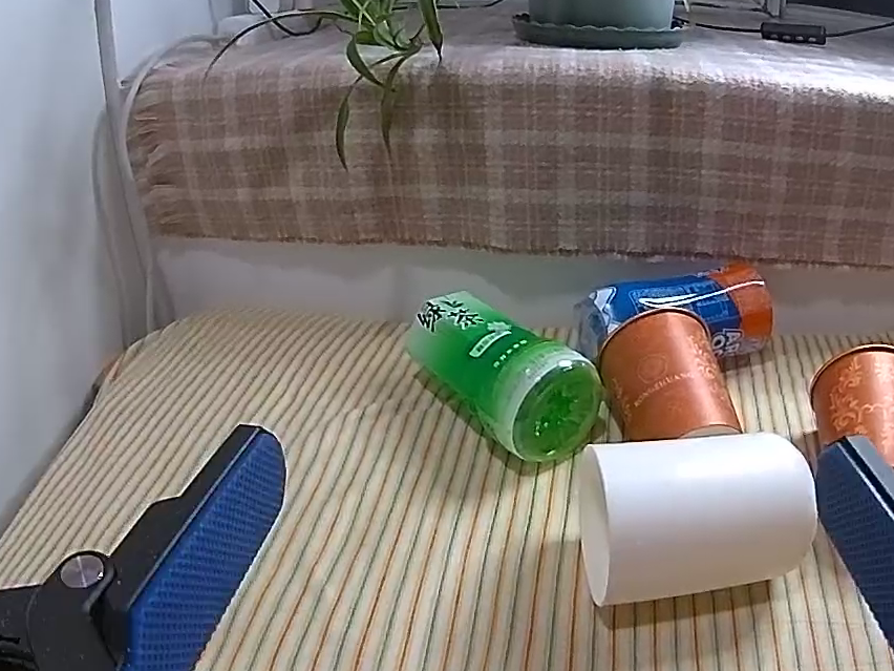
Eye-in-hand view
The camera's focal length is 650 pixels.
### If this photo were rotated 180 degrees, which would then sit nearer the top edge, the white cup or the blue-orange bottle @ 688,305?
(A) the white cup
(B) the blue-orange bottle
(A)

### Cropping in from just one edge, from which edge, top or bottom, would the white cup survive longer than the green bottle @ 510,378?
(A) bottom
(B) top
(B)

### If you subtract the horizontal image position of the green bottle @ 510,378 from that of the blue-orange bottle @ 688,305, measured from the left edge, is the result positive?
(A) yes
(B) no
(A)

### If the white cup is pushed straight away from the green bottle @ 510,378, which way does the white cup slide in the image, left or right?
(A) right
(B) left
(A)

